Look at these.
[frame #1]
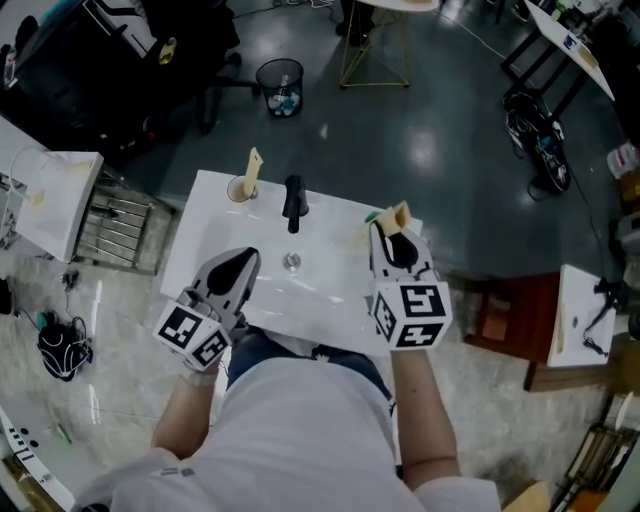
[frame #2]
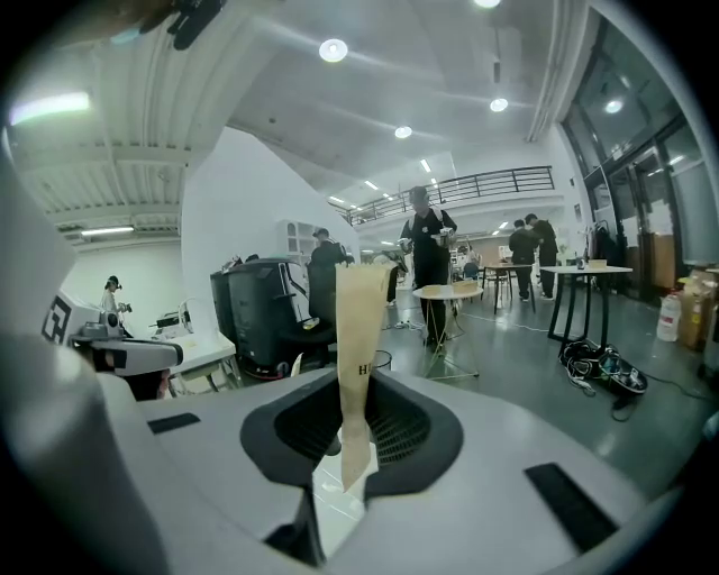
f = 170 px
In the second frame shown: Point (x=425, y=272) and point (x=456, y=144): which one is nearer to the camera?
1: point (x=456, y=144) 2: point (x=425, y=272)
2: point (x=425, y=272)

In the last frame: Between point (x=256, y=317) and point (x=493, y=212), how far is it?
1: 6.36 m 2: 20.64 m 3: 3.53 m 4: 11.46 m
1: 6.36 m

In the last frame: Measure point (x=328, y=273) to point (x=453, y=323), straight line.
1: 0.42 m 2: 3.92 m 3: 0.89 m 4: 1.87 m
4: 1.87 m

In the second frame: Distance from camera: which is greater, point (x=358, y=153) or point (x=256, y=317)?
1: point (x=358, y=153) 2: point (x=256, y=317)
1: point (x=358, y=153)

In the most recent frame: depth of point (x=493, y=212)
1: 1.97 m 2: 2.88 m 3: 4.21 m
3: 4.21 m

